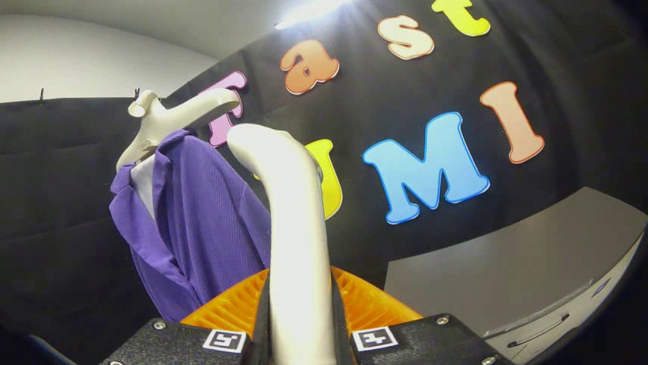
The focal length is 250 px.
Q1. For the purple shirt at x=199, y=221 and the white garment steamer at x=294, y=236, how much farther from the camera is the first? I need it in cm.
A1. 21.2

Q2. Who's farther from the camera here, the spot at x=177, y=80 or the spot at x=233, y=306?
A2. spot at x=177, y=80

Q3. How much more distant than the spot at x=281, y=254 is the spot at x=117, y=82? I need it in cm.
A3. 115.9

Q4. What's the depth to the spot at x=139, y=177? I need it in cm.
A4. 38.5

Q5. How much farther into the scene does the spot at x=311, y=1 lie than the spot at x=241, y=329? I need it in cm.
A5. 202.9

